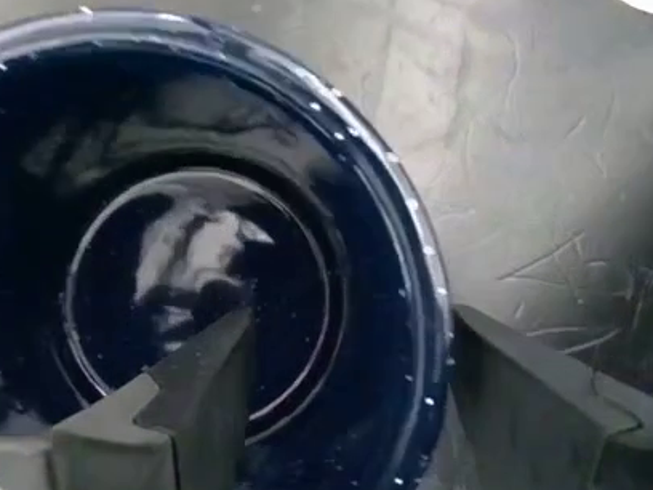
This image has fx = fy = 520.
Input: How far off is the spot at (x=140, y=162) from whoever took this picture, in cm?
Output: ~13.8 centimetres
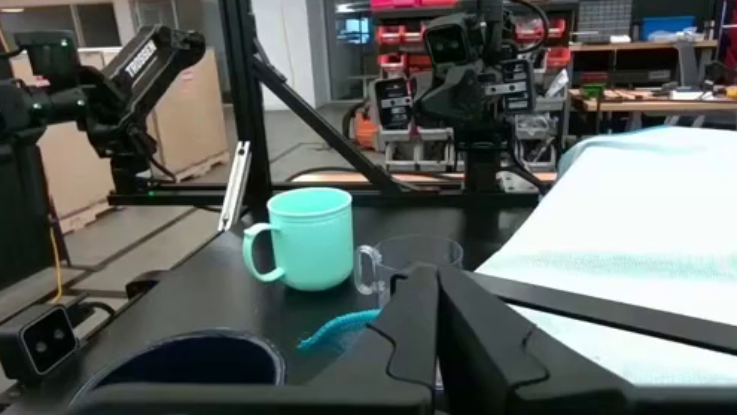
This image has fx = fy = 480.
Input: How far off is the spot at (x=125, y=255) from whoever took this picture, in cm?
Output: ~271.6 centimetres
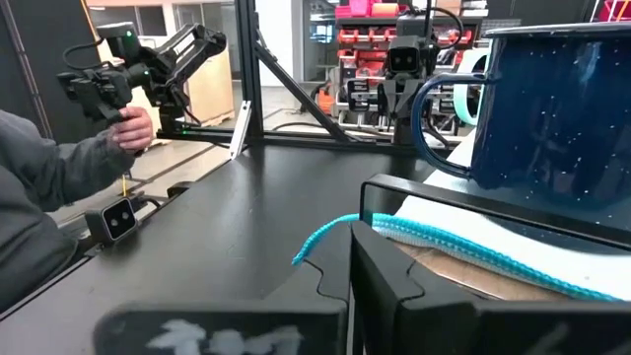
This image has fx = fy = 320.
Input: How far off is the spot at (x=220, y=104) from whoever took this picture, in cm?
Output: ~370.2 centimetres
